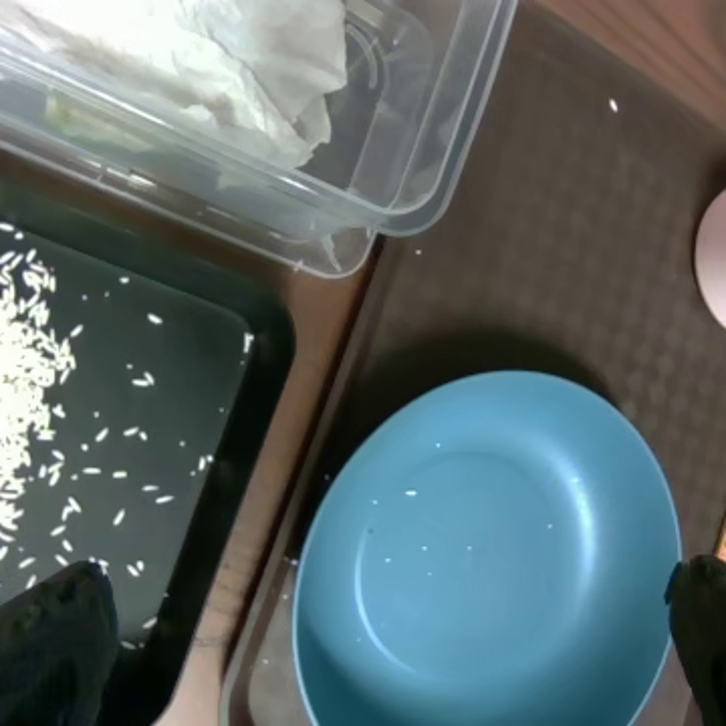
Question: left or right to line up w/ the blue dish at x=493, y=551?
Answer: right

Question: Along the line the hand is pointing, how far ahead of the fingertips does the blue dish at x=493, y=551 lie?
Answer: 191 mm

